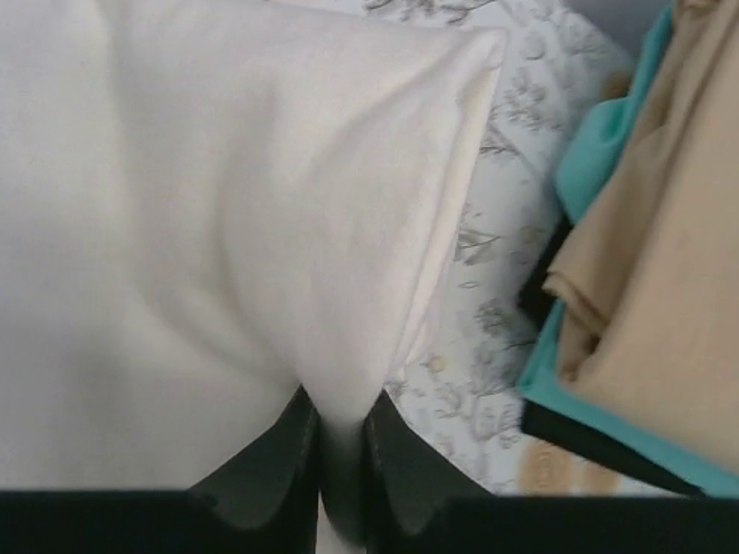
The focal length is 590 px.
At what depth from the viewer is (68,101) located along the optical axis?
5.97 inches

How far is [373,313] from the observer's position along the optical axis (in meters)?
0.152

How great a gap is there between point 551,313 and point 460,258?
1.91 inches

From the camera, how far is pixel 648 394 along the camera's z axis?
9.10 inches

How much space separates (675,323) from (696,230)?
3.9cm

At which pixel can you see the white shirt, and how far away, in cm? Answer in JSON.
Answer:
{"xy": [122, 203], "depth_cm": 15.4}

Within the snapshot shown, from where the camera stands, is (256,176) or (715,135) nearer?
(256,176)

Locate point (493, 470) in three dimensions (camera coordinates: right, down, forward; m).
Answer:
(0.059, 0.092, 0.277)

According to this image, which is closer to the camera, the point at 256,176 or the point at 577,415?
the point at 256,176

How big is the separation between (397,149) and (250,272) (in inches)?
1.93

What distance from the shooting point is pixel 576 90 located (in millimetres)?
314

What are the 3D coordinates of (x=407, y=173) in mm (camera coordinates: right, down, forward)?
(9, -25, 149)

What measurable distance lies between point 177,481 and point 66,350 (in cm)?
4.8

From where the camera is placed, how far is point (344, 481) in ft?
0.372

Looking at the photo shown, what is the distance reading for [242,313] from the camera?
15.5 centimetres

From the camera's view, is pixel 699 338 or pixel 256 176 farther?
pixel 699 338

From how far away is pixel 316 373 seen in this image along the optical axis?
0.497ft

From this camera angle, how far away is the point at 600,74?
1.062ft
